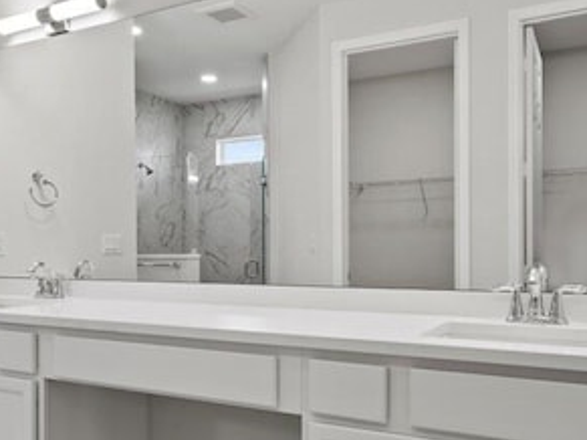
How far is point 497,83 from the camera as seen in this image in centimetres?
180

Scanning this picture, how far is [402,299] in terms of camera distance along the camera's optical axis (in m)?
1.87

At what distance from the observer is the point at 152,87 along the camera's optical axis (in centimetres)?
234

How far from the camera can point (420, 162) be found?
189cm

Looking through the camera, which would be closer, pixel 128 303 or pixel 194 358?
pixel 194 358

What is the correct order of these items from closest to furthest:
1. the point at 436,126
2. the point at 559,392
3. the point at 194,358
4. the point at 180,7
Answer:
the point at 559,392 < the point at 194,358 < the point at 436,126 < the point at 180,7

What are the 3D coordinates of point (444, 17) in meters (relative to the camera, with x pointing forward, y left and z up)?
(1.88, -0.42, 0.57)

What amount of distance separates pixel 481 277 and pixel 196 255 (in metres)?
0.96

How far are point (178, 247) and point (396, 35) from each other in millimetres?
1005

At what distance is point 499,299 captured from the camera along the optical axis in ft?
5.75

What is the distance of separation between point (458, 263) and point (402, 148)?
372 millimetres

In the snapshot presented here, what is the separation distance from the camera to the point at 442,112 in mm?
1866

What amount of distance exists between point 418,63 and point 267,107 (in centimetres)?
50

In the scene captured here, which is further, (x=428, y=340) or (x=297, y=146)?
(x=297, y=146)

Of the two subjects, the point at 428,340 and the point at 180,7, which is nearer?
the point at 428,340

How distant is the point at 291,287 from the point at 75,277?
3.13ft

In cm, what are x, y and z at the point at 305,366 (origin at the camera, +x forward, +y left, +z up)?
(143, -3, -33)

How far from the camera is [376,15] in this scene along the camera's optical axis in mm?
1966

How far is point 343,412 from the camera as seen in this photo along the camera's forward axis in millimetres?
1373

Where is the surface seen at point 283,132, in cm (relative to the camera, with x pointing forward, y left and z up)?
(208, 3, 28)

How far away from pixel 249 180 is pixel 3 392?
101 cm

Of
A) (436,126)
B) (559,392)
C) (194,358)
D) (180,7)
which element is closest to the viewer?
(559,392)

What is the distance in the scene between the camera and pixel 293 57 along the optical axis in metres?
2.08
